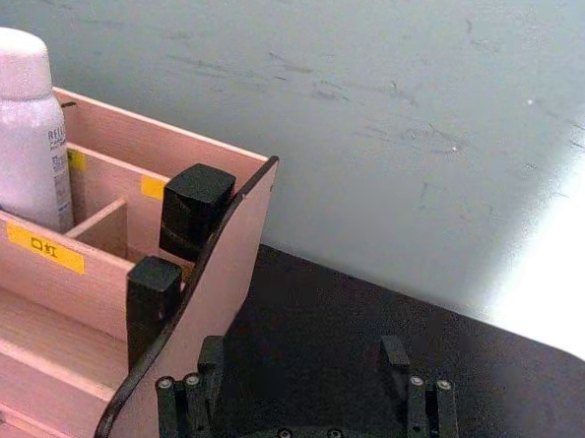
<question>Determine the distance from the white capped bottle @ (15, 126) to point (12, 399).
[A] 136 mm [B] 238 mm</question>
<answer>[A] 136 mm</answer>
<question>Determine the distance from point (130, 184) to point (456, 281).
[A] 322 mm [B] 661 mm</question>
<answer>[A] 322 mm</answer>
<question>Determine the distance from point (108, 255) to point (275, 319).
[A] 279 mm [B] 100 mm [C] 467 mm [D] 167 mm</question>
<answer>[D] 167 mm</answer>
